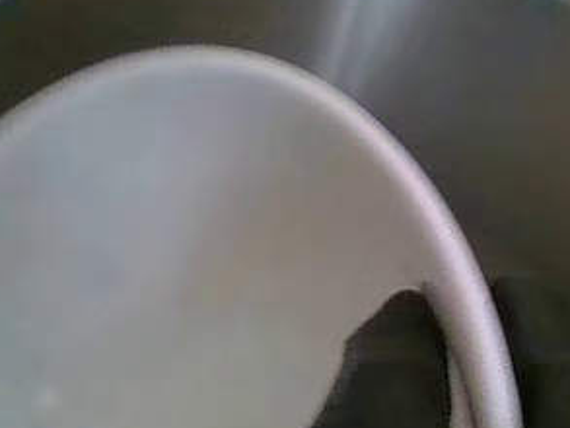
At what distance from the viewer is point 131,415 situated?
0.497ft

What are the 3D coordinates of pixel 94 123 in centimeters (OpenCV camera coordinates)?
(-3.1, -1.5, 13.9)

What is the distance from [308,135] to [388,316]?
36mm

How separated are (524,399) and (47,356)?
0.109 meters

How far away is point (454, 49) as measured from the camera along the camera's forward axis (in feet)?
1.123

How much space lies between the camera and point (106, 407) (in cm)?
15.3

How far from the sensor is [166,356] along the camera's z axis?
150 mm

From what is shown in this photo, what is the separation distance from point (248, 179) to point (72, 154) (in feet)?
0.109

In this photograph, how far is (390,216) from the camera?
3.77 inches

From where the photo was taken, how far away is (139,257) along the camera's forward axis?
14.9 centimetres

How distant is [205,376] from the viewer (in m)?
0.145

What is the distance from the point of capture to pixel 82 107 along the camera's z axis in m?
0.138

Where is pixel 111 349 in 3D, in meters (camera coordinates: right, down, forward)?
(-0.032, 0.026, 0.154)

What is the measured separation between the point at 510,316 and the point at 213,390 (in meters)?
0.077

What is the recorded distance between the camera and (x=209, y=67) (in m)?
0.121

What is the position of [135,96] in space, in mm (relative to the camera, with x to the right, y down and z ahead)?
(-24, -19, 133)

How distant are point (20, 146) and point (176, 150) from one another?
2.9 cm
